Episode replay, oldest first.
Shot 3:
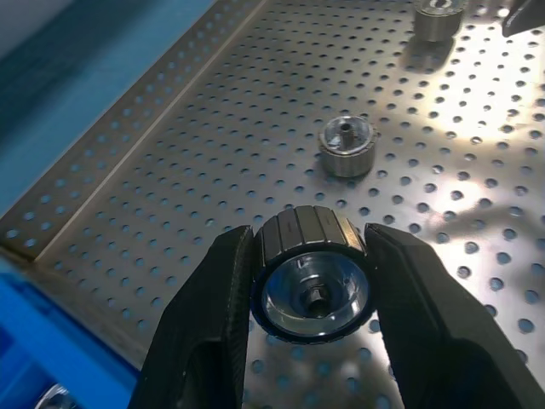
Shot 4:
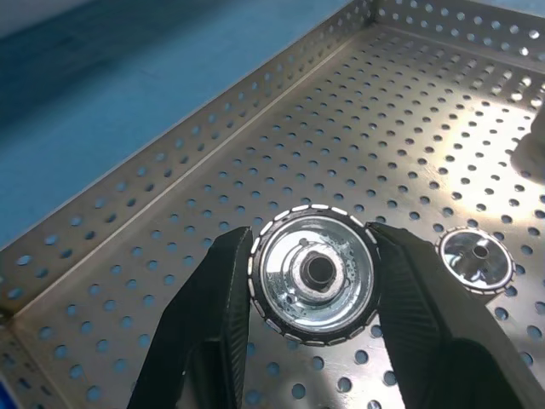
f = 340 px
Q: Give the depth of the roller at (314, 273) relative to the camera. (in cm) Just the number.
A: 9.5
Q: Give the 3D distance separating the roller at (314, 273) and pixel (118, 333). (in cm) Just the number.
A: 12.7
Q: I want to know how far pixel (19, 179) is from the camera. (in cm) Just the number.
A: 23.2
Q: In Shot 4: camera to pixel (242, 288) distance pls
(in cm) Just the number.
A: 8.5
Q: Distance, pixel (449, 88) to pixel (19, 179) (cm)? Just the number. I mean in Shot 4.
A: 33.3
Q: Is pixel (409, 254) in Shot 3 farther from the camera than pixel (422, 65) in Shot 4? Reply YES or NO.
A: NO
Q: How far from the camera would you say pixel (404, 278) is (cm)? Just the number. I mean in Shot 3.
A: 7.4
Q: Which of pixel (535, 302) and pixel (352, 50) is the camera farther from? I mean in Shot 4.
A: pixel (352, 50)
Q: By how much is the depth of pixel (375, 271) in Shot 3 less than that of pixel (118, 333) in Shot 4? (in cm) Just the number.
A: 7.7
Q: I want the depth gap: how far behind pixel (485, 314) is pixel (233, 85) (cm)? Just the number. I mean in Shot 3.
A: 23.0
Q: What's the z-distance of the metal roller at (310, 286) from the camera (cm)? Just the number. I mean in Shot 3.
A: 9.3
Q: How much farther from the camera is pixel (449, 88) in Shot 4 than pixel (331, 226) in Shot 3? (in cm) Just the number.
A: 17.1
